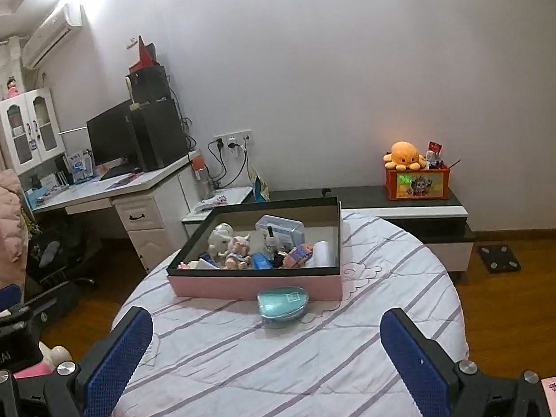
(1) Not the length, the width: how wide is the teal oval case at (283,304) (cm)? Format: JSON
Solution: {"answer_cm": 6.7}
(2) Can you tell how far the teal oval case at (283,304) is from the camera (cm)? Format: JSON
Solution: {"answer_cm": 36.0}
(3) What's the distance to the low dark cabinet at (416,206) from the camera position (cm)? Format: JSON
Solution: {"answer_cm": 116.0}
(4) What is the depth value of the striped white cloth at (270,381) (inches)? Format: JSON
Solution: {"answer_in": 11.2}
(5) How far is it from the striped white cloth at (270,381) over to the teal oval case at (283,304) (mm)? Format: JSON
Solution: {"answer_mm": 110}
